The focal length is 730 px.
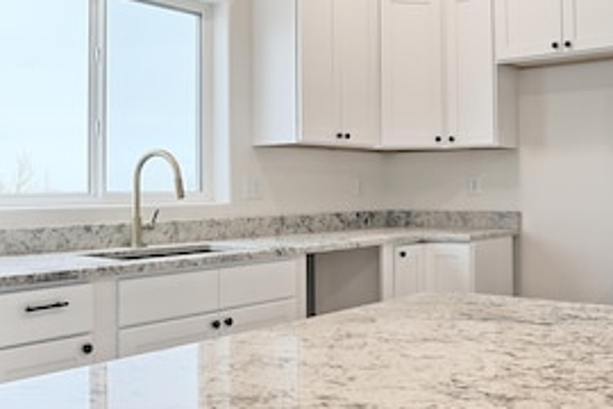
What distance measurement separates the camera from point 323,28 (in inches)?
151

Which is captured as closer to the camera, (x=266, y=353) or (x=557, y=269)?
(x=266, y=353)

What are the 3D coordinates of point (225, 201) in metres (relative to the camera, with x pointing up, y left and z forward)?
(0.02, 0.41, 3.74)

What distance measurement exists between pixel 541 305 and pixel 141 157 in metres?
2.13

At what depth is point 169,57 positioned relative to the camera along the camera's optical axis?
362 centimetres

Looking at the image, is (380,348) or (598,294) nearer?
(380,348)

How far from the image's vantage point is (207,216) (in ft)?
11.8

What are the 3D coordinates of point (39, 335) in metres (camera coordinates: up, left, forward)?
(-0.40, 0.83, 2.28)

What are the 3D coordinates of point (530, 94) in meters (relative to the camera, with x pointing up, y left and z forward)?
(0.65, -1.31, 4.27)

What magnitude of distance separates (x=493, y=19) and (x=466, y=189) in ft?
3.47

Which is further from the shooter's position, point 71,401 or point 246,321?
point 246,321

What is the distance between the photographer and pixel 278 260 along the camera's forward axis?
10.3 feet

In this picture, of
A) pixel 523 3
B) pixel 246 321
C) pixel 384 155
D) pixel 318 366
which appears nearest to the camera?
pixel 318 366

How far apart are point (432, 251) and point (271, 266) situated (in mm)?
1144

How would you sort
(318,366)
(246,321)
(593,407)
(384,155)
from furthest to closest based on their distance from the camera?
1. (384,155)
2. (246,321)
3. (318,366)
4. (593,407)

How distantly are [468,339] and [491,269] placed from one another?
2976 millimetres

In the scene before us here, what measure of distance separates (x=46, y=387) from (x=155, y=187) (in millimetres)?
2632

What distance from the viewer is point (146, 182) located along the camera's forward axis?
3440 millimetres

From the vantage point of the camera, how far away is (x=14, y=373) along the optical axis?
7.29 ft

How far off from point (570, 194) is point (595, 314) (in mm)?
2975

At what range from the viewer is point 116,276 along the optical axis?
2.50m

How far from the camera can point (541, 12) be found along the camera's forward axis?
3872 millimetres

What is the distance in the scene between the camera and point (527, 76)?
14.0 feet
